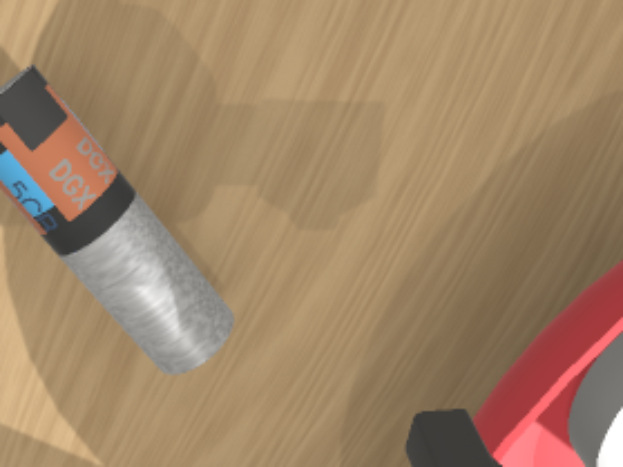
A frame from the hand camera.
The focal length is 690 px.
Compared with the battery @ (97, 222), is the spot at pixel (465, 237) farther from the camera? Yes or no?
yes
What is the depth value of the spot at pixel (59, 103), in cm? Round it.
12 cm
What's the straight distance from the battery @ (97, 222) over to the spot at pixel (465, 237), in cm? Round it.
9 cm
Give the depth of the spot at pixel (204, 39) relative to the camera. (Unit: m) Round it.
0.14 m
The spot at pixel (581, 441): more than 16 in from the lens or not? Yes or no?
no
